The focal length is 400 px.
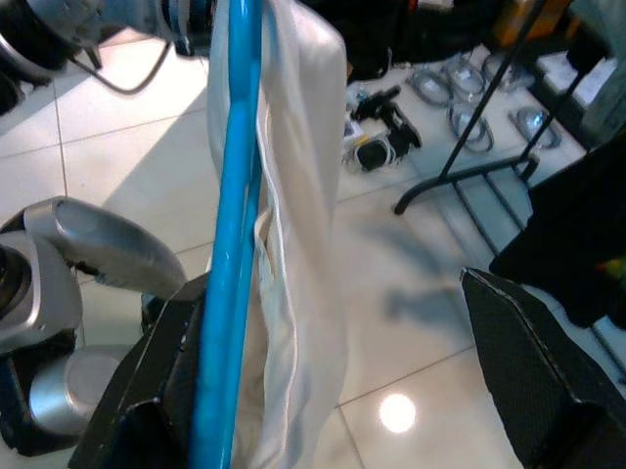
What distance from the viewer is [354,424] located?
93.1 cm

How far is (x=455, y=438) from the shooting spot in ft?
3.006

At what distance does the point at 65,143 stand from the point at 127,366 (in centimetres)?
147.6

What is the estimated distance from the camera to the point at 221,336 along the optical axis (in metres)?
0.078

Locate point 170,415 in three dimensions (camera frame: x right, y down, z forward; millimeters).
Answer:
(-23, 31, 65)

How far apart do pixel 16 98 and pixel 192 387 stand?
40.0cm

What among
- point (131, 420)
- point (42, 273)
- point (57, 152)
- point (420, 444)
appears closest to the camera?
point (131, 420)

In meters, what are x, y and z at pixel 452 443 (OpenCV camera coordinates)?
(0.326, 0.493, 0.912)

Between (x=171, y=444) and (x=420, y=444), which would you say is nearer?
(x=171, y=444)

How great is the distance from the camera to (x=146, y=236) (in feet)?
2.039

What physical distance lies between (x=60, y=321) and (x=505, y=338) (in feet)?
1.477

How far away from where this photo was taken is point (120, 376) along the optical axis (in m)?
0.067

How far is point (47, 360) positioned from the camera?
0.413 m

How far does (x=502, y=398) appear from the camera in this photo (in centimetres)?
8.5

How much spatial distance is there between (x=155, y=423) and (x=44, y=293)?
1.379 feet

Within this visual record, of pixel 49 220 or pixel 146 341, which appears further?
pixel 49 220

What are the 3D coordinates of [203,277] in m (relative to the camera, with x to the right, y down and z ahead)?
(-0.024, 0.010, 0.088)

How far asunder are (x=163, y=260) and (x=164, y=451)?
2.058 ft

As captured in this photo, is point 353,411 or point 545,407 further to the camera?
point 353,411

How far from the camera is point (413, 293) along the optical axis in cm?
107.1

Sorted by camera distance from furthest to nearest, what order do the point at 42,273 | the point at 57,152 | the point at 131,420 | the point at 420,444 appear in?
the point at 57,152 > the point at 420,444 > the point at 42,273 > the point at 131,420

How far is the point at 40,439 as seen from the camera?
0.390 metres

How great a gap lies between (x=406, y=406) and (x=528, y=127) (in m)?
1.021
